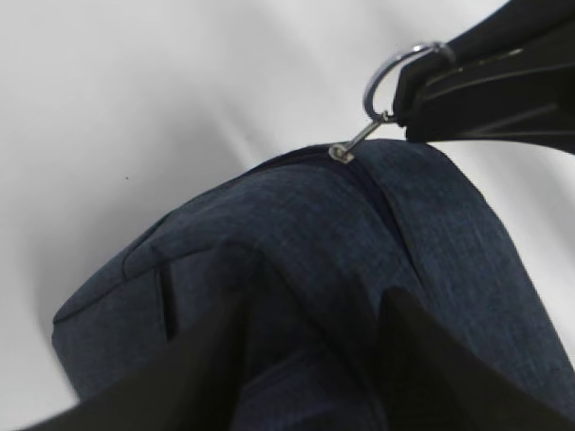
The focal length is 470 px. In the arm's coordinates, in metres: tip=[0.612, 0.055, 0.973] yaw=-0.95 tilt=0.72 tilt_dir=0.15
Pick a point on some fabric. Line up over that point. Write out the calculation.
Fabric: pixel (329, 278)
Spot straight below the gripper: (299, 310)
Gap right in the image ≈ 0.010 m
Gap up in the image ≈ 0.009 m
Image right, in the arm's axes = (cos(yaw), sin(yaw)) = (cos(-0.95), sin(-0.95)) = (0.582, -0.813)
Image up, in the arm's axes = (-sin(yaw), cos(yaw)) = (0.813, 0.582)
Move = gap right · image right + gap up · image up = 0.010 · (0.582, -0.813) + 0.009 · (0.813, 0.582) = (0.013, -0.003) m
Target = tip + move = (0.612, 0.055) + (0.013, -0.003) = (0.625, 0.052) m
Length of the move = √(0.013² + (-0.003)²) = 0.013 m
Already lined up (within 0.02 m)? 0.013 < 0.02, so yes
